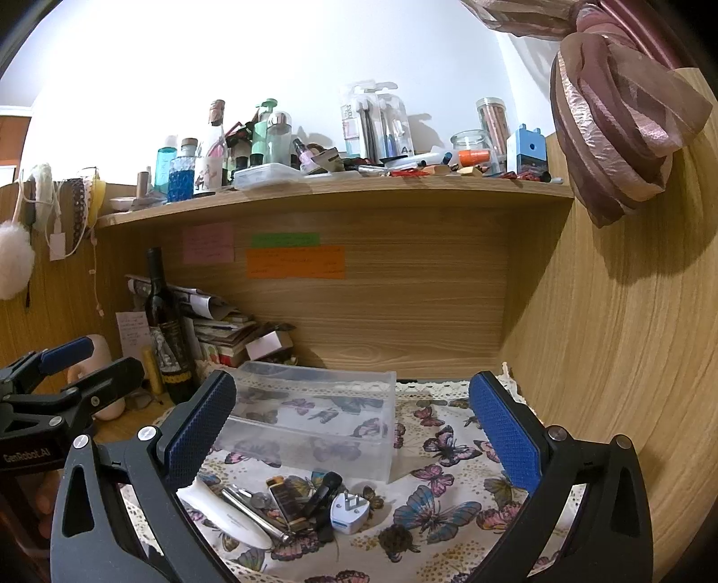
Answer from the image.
excess range of the surface at (474, 253) relative to the surface at (531, 323) ... 11 cm
the white plug @ (349, 513) z-depth ... 21 cm
distance from camera to the butterfly-print cloth @ (449, 502) ... 24 cm
further back: the surface at (463, 331) or the surface at (534, 135) ... the surface at (463, 331)
d(the butterfly-print cloth @ (449, 502), the white plug @ (349, 513)) ... 12 cm
the surface at (161, 224) depth (from camera) ... 47 cm
the surface at (296, 325) camera distance ... 56 cm
